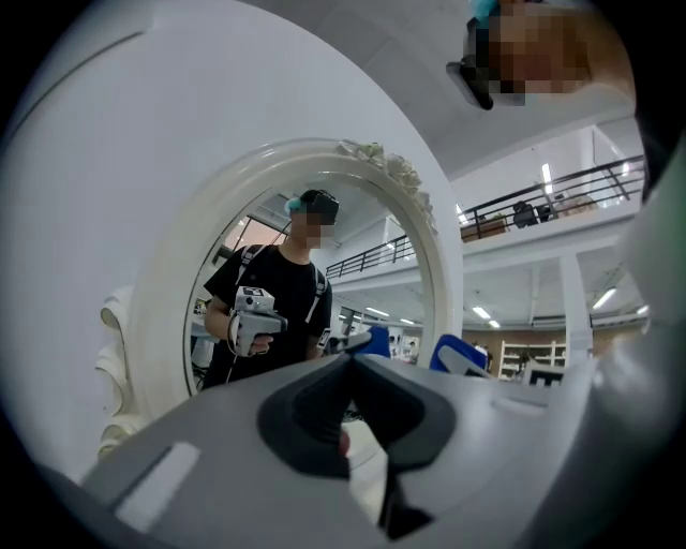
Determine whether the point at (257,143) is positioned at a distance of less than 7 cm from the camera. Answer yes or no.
no

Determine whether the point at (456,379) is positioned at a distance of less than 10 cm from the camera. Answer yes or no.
yes

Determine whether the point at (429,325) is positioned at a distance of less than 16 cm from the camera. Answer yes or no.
no

